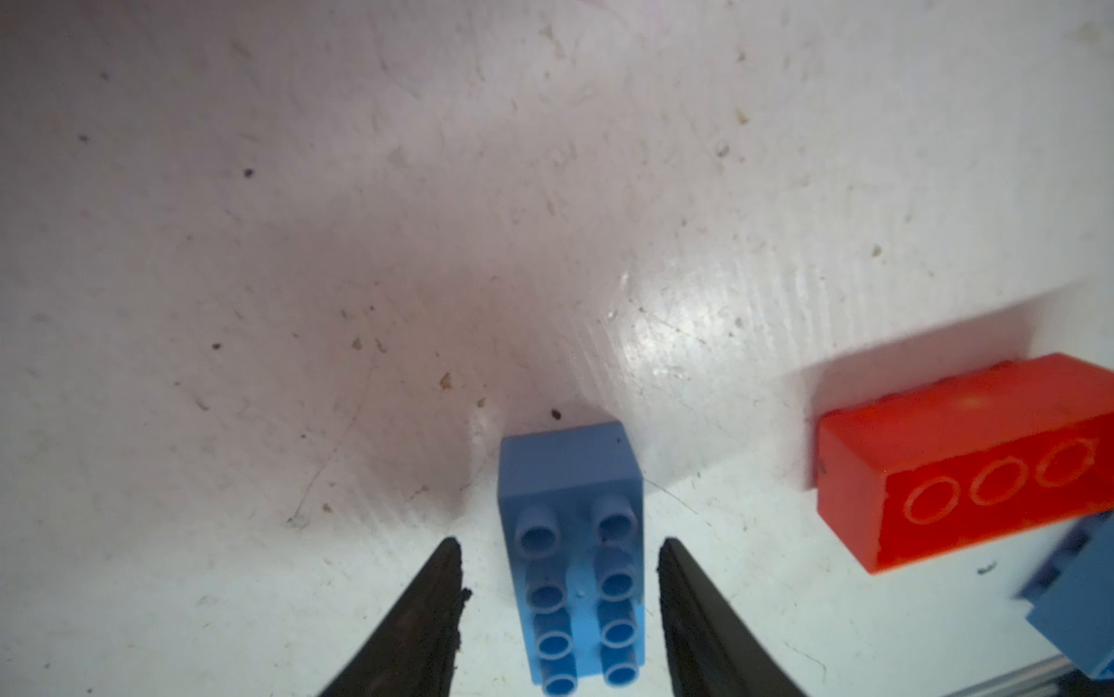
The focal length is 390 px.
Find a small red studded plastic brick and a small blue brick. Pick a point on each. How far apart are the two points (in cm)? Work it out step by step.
Small red studded plastic brick: at (972, 458), depth ≈ 8.9 cm
Small blue brick: at (570, 477), depth ≈ 8.3 cm
Offset across the image ≈ 9.2 cm
Depth offset = 8.9 − 8.3 = 0.6 cm
Distance = √(offset across the image² + depth offset²) = √(9.2² + 0.6²) = 9.2 cm
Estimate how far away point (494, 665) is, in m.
0.132
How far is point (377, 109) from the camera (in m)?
0.070
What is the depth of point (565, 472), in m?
0.085
